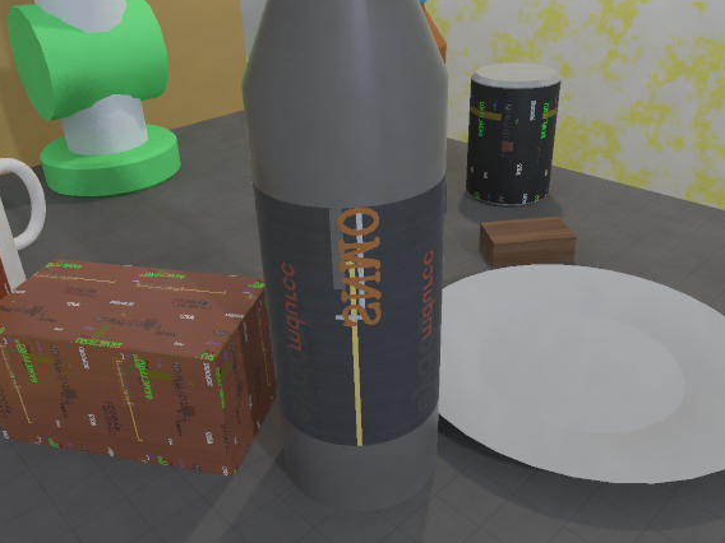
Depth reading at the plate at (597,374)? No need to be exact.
377 millimetres

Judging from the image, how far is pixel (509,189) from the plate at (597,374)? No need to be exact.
234 millimetres

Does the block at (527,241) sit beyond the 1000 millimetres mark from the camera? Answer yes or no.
No

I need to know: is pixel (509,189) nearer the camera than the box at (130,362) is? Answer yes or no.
No

